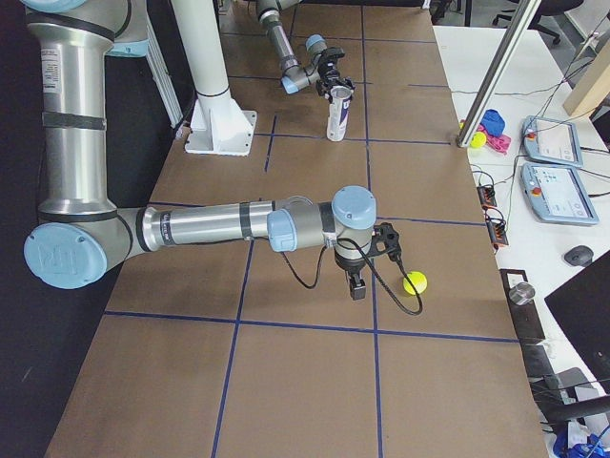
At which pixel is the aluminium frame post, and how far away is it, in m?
(524, 16), 1.019 m
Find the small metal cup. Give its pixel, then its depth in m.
(523, 293), 1.084 m
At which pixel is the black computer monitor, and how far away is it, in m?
(581, 306), 0.882 m
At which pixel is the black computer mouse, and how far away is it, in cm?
(579, 255), 124.4 cm
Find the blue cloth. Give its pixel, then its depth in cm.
(494, 123), 164.8 cm
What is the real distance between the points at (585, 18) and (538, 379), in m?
3.97
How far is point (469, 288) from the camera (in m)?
1.08
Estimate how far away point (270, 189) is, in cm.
131.0
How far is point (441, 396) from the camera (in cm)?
90.9
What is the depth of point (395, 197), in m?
1.29
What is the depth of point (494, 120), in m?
1.67
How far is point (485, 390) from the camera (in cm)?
91.6
